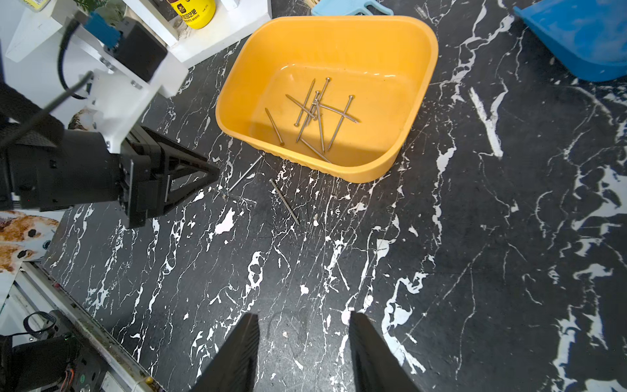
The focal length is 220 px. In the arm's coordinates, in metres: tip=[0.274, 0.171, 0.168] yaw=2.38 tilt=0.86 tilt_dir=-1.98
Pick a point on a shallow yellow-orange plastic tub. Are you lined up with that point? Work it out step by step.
Shallow yellow-orange plastic tub: pixel (375, 55)
Spot straight below the gripper: (359, 297)
Gap right in the image: about 0.044 m
Gap up in the image: about 0.257 m
Image right, in the arm's axes = (cos(yaw), sin(yaw)) = (cos(2.38), sin(2.38)) = (-0.724, 0.690)
Image up, in the arm's axes = (-sin(yaw), cos(yaw)) = (-0.690, -0.724)
Move = gap right * image right + gap up * image up = 0.044 * (-0.724, 0.690) + 0.257 * (-0.690, -0.724) = (-0.209, -0.156) m
Goal = tip + move = (0.274, 0.171) + (-0.209, -0.156) = (0.065, 0.015) m
Distance to move = sqrt((-0.209)^2 + (-0.156)^2) = 0.261 m
Lined up (within 0.02 m)? 0.261 >= 0.02, so no
